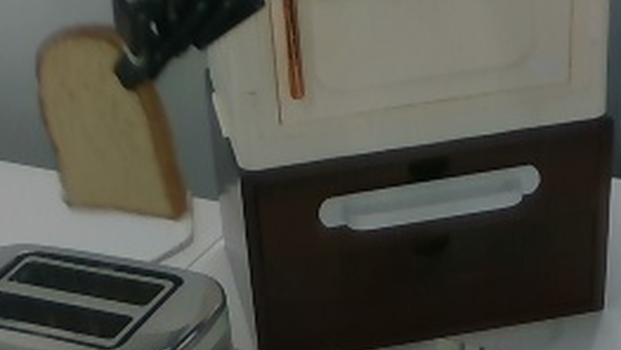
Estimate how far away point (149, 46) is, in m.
0.99
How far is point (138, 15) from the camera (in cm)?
93.0
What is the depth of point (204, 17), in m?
0.98
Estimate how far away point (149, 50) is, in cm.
98.9
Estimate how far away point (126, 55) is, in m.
1.01
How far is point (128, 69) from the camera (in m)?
1.01
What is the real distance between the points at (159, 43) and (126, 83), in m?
0.05
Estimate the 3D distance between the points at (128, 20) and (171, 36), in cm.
4.1
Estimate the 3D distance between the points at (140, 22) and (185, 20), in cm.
3.5
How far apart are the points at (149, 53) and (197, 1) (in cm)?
6.0
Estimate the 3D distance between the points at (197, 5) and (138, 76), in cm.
8.8
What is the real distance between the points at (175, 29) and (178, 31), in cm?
0.5
